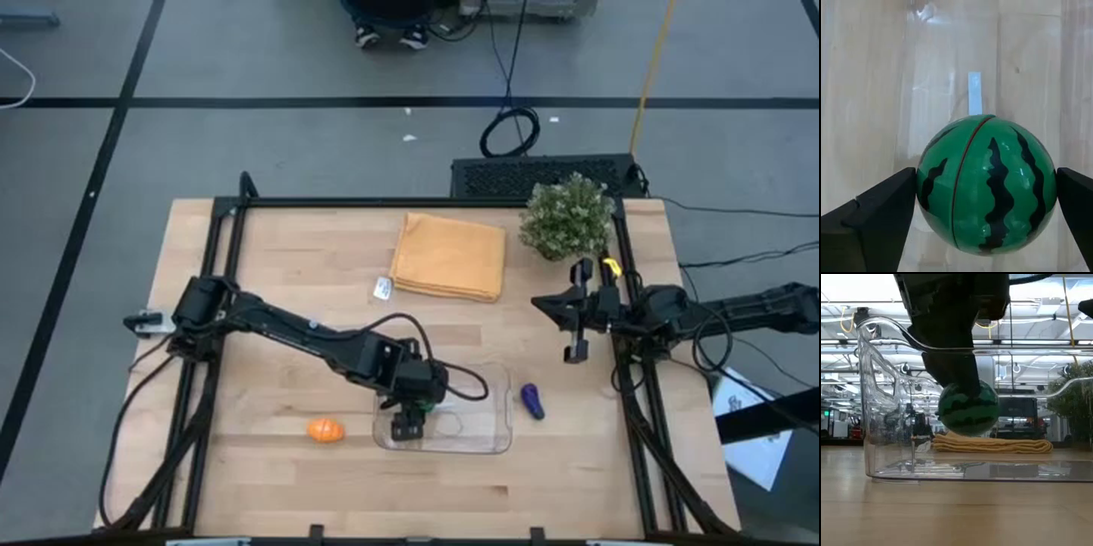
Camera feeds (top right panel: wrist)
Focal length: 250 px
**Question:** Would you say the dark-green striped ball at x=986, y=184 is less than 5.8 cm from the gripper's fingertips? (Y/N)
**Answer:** Y

